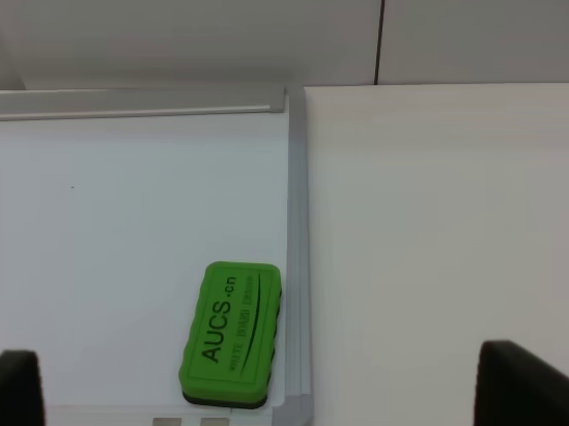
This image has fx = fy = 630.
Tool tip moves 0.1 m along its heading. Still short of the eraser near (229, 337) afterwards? Yes.
